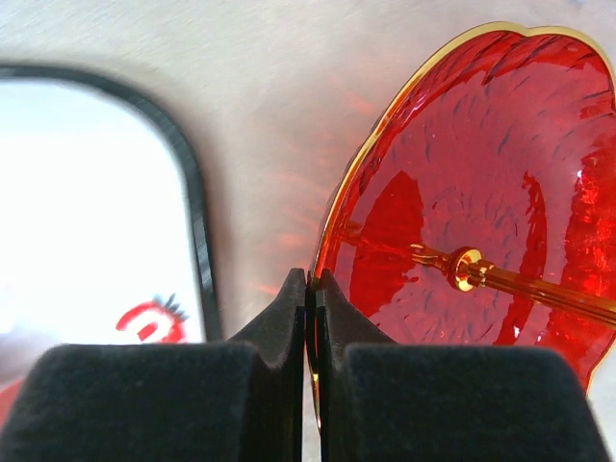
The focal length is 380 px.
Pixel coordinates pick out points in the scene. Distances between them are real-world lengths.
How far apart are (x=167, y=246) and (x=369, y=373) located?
138 millimetres

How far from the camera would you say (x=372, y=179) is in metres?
0.15

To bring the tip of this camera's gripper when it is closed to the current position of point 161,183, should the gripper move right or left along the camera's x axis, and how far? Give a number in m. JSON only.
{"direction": "left", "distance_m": 0.058}

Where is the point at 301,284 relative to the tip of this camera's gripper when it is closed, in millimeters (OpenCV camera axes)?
(-3, 0, -27)

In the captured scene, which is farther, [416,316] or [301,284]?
[416,316]

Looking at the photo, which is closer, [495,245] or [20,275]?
[20,275]

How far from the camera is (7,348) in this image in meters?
0.14

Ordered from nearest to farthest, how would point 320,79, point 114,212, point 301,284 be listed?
point 301,284 → point 114,212 → point 320,79

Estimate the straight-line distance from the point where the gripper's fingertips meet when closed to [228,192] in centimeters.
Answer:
5.3

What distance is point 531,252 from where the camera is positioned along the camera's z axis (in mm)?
209

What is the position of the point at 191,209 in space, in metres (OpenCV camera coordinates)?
(-0.048, -0.010, 0.148)

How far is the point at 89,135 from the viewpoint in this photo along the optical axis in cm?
13.5

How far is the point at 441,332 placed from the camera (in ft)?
0.61

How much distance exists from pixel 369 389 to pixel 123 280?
0.481 feet

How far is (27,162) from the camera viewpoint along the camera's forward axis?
0.13 metres

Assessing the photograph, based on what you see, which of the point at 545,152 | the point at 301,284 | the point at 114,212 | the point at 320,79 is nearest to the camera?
the point at 301,284

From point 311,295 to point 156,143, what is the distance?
0.269 feet

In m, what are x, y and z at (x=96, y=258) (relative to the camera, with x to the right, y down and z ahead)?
(-0.086, 0.009, 0.148)

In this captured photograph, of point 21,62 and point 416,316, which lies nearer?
point 21,62

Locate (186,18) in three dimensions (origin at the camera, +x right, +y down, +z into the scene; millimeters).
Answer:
(-50, -84, 145)

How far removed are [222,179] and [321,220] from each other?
0.168ft

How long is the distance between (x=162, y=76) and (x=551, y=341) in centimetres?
24.4

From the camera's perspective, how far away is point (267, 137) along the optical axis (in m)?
0.17

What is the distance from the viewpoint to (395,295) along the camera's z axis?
0.17 m

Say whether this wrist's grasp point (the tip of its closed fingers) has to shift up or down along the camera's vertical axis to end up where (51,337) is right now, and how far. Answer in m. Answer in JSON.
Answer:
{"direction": "down", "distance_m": 0.024}

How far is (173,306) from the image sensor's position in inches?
6.41

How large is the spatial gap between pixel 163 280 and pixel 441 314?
0.428ft
